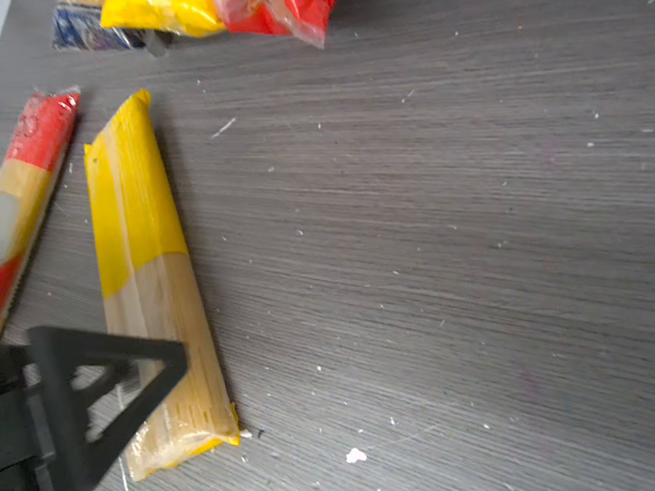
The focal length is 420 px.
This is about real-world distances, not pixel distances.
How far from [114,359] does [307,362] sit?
108 millimetres

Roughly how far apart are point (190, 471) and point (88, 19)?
11.17 inches

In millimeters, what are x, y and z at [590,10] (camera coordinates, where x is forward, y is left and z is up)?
(245, -132, 110)

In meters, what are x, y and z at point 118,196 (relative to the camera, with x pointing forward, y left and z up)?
(0.314, 0.163, 0.035)

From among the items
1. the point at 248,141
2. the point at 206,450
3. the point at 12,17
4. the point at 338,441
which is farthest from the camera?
the point at 12,17

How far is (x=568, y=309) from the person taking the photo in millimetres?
206

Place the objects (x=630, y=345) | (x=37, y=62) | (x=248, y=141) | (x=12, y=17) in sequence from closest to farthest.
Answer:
(x=630, y=345), (x=248, y=141), (x=37, y=62), (x=12, y=17)

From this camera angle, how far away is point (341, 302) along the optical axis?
24.9cm

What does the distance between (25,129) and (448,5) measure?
0.382 m

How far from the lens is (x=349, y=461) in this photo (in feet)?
0.721

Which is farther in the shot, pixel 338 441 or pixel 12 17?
pixel 12 17

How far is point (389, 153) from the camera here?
0.265m

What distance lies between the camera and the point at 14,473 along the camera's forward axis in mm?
145

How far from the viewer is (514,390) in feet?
0.666

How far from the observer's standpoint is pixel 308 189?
0.281m

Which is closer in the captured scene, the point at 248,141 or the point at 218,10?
the point at 218,10

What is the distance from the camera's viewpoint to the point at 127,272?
0.287 metres

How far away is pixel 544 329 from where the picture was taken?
207mm

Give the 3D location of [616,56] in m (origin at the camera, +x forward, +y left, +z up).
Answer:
(0.234, -0.139, 0.084)

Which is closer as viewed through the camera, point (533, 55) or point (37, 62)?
point (533, 55)

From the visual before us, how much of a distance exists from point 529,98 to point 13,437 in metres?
0.286

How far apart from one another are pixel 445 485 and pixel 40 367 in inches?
7.55

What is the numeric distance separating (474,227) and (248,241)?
143mm
